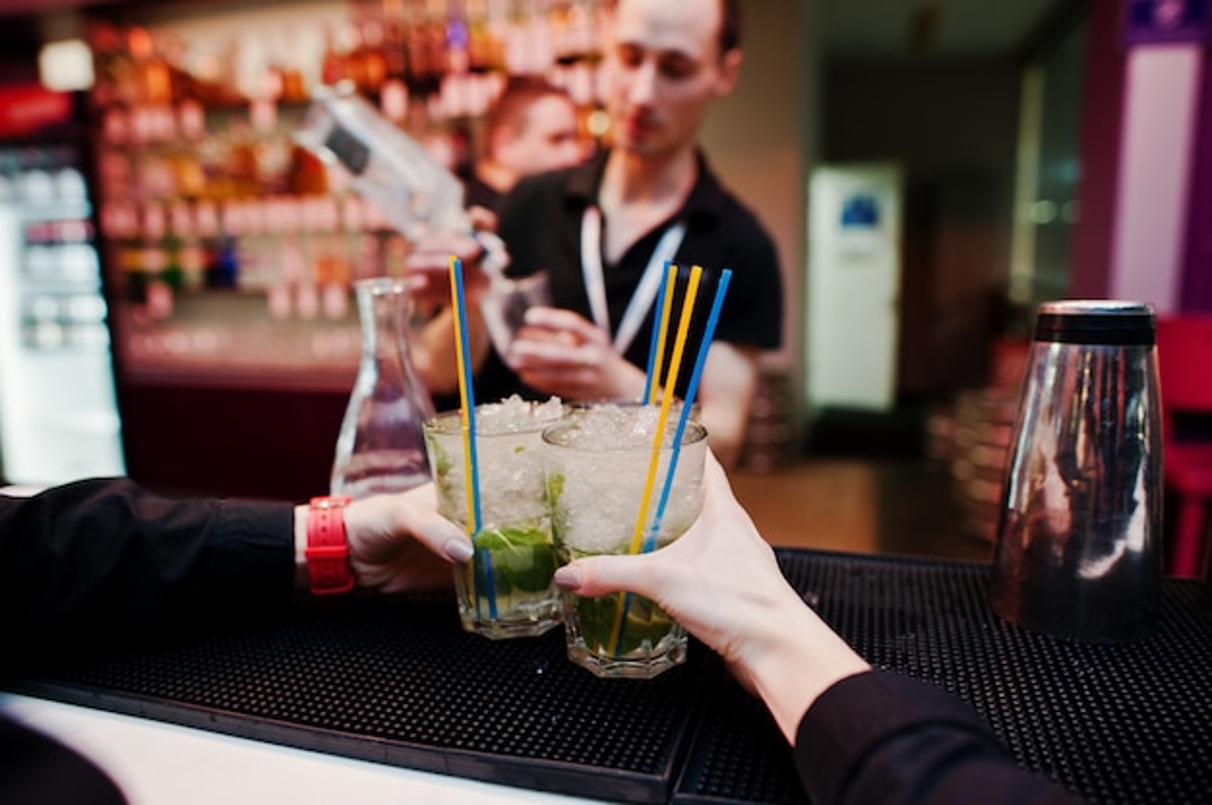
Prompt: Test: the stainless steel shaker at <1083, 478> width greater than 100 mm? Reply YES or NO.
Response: NO

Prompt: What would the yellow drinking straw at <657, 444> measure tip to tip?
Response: Along its longest axis, the yellow drinking straw at <657, 444> measures 188 mm.

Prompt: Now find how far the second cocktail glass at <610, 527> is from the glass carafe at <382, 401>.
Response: As the crow flies, the glass carafe at <382, 401> to the second cocktail glass at <610, 527> is 255 mm.

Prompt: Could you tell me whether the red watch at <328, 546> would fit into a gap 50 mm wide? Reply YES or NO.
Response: YES

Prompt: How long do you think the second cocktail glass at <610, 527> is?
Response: A ruler laid along the second cocktail glass at <610, 527> would read about 137 mm.

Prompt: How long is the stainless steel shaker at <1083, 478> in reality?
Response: Measured end to end, the stainless steel shaker at <1083, 478> is approximately 184 mm.

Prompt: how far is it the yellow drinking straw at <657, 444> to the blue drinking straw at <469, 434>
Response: The distance of the yellow drinking straw at <657, 444> from the blue drinking straw at <469, 434> is about 101 mm.

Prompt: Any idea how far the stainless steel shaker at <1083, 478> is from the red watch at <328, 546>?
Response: The actual distance between the stainless steel shaker at <1083, 478> and the red watch at <328, 546> is close to 433 mm.

